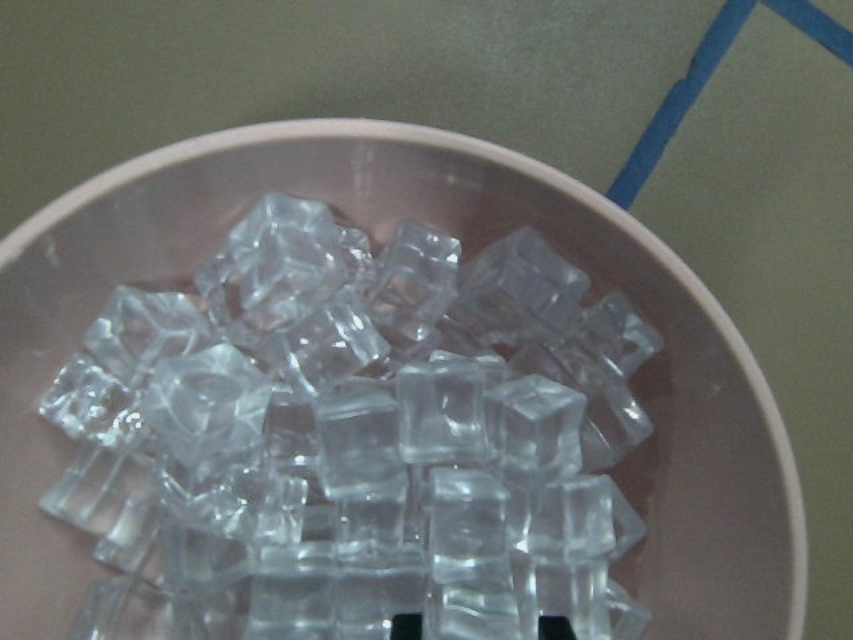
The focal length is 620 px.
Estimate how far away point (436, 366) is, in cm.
16.6
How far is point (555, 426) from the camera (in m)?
0.161
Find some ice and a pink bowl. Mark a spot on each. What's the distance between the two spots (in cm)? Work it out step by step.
Ice: at (440, 394), depth ~ 16.4 cm
Pink bowl: at (717, 570), depth ~ 15.9 cm
Difference in the image plane ~ 8.5 cm
Depth difference = 16.4 - 15.9 = 0.5 cm
Total distance = sqrt(difference in the image plane**2 + depth difference**2) = sqrt(8.5**2 + 0.5**2) = 8.5 cm
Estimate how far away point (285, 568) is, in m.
0.166
